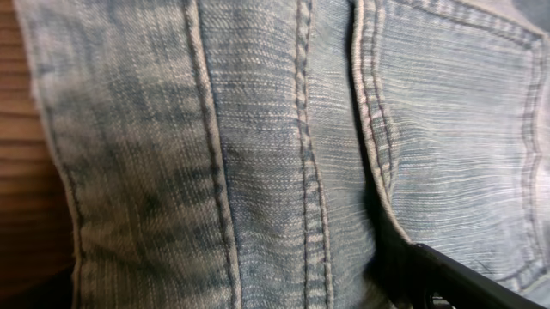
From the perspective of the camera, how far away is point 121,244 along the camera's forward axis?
8.2cm

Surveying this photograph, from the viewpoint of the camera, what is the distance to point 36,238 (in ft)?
0.305

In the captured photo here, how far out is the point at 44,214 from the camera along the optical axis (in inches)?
3.71

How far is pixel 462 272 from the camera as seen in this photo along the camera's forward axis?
0.233ft

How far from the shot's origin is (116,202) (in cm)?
8.2

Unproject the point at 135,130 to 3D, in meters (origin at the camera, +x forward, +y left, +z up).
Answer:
(0.081, 0.041, 0.007)

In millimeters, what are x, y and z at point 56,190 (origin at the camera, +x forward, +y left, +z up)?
(96, 76, -12)

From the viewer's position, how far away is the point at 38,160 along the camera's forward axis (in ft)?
0.311

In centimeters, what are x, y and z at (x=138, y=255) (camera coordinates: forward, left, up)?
(8.1, 4.0, -2.9)

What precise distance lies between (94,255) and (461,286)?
0.321 ft

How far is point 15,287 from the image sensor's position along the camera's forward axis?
0.295 feet

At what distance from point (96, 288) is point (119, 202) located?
23 millimetres

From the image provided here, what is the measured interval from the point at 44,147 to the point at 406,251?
13.4 centimetres

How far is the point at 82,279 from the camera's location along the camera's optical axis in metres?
0.069

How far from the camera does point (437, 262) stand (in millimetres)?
78
